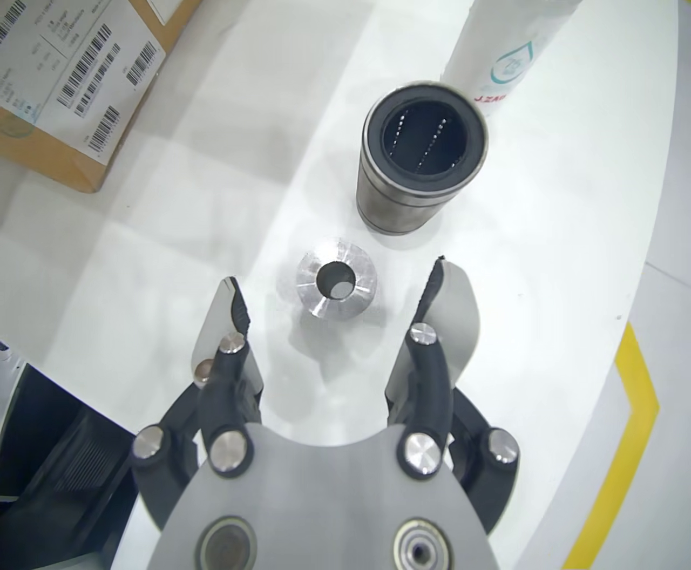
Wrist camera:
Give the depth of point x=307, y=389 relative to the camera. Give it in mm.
166 mm
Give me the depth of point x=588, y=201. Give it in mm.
161 mm
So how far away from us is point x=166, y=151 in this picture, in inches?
7.3 in
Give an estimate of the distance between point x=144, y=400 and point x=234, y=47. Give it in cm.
26.6 cm
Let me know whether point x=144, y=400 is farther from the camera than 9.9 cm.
Yes
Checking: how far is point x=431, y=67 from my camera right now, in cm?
17.6 cm
